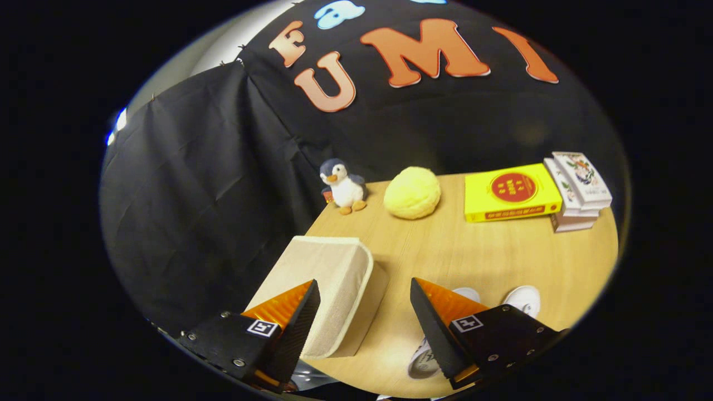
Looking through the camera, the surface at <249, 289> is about 832 millimetres away.
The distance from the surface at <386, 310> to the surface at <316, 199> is 892 millimetres.
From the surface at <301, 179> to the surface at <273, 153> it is 241 millimetres.
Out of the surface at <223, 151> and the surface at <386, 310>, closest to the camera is the surface at <386, 310>.
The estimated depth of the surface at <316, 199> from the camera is 1109 millimetres.
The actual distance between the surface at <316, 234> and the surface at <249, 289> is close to 678 millimetres.
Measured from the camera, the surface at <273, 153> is 891 millimetres away.
